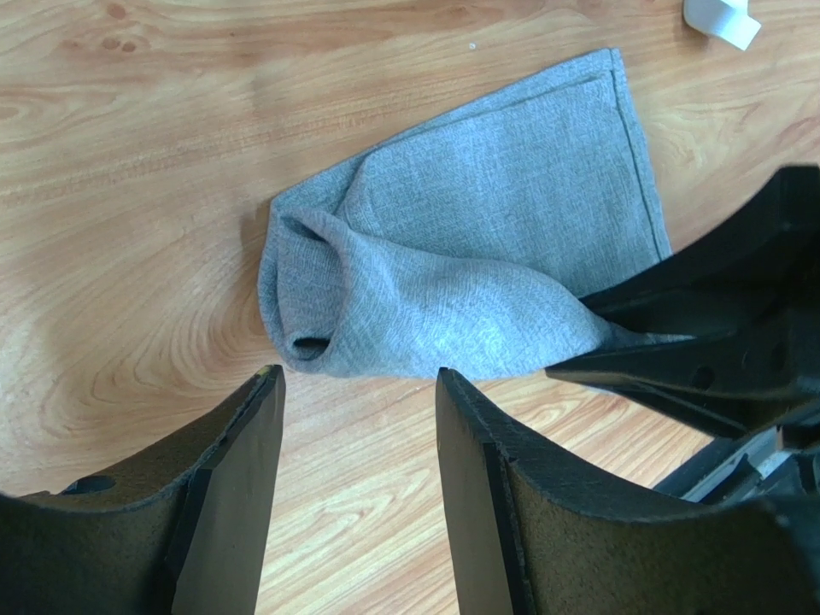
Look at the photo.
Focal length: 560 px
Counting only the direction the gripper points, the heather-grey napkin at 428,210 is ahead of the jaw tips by 0.10 metres.
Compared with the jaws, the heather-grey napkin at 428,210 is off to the right.
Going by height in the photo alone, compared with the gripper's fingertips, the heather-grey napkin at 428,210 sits higher.
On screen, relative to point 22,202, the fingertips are lower.
